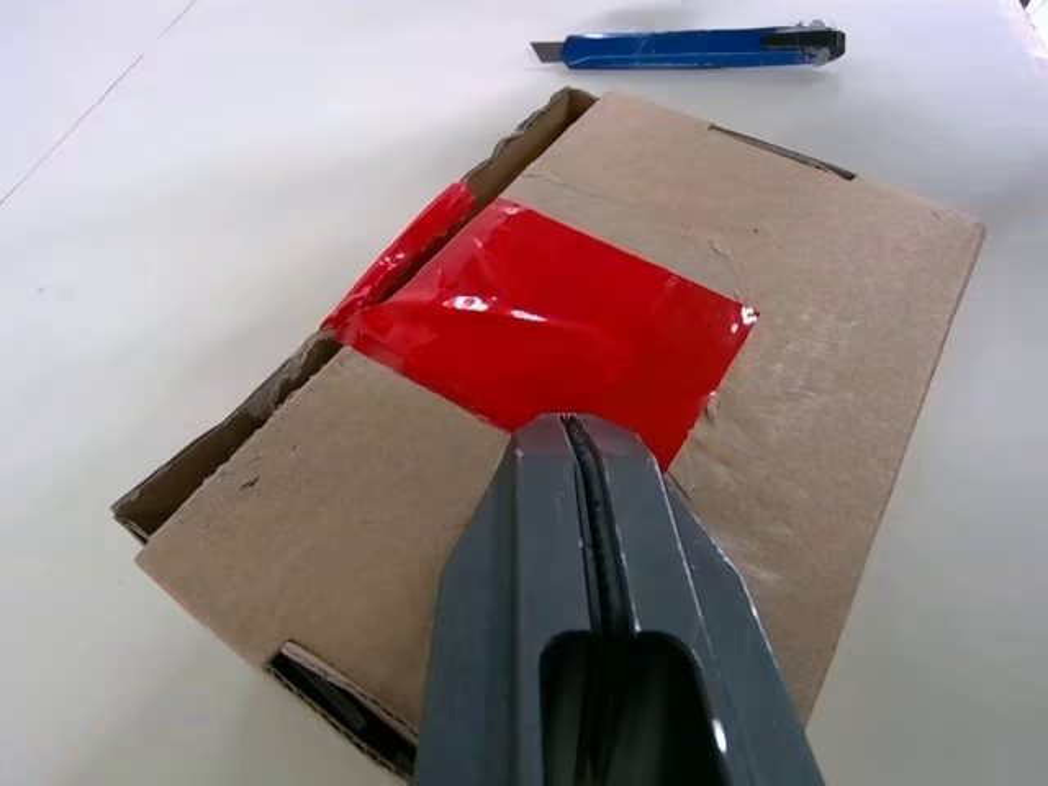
(1) Width of the red tape at (x=541, y=318) please.
Solution: That'd be about 58mm.
(2) Let me know the depth of the red tape at (x=541, y=318).
Solution: About 117mm.
